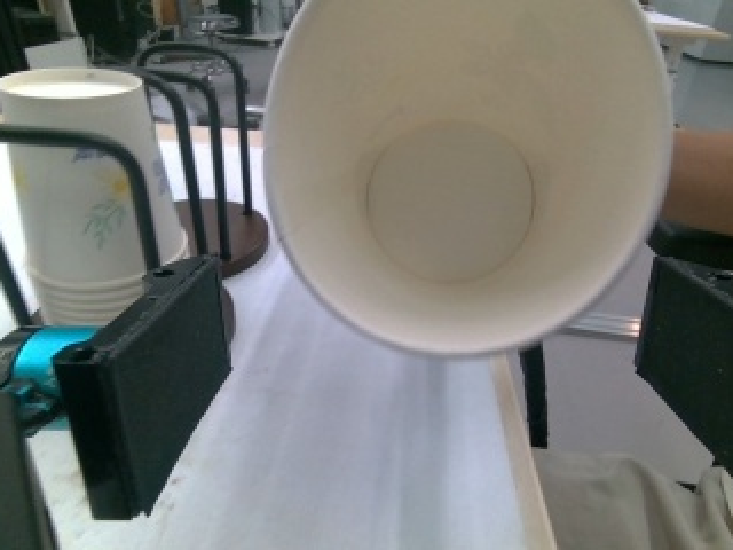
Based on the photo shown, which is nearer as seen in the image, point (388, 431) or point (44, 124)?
point (44, 124)

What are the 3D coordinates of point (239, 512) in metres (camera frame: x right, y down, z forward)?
(-0.050, 0.094, 0.199)

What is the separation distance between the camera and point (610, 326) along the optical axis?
1264 millimetres

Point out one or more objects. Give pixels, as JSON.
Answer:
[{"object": "cup", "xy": [452, 173]}]

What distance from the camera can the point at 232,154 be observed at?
534 millimetres

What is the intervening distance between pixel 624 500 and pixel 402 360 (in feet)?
0.70

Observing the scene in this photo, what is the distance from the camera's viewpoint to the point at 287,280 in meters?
0.34

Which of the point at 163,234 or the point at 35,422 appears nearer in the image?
the point at 35,422

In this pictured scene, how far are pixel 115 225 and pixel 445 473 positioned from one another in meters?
0.18

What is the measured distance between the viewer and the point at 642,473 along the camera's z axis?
0.36 metres

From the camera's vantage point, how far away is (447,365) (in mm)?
276

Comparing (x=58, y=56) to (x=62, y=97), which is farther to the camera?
(x=58, y=56)

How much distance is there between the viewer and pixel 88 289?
0.23 metres

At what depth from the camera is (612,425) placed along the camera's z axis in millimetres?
1015

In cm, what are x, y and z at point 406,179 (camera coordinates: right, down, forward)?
(1.2, -2.9, 15.1)

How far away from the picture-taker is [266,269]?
34.9 cm

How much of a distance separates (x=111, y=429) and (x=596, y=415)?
3.718 feet

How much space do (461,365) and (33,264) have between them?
0.22 meters
